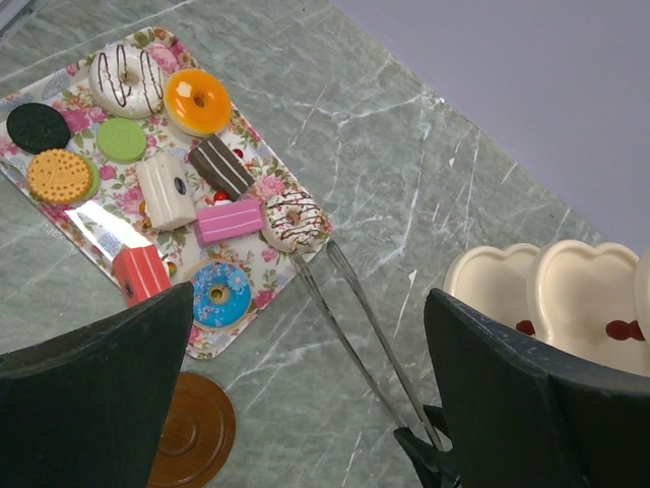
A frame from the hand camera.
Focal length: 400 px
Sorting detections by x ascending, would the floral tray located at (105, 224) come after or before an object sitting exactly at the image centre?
before
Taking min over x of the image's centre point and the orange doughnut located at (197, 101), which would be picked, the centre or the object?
the object
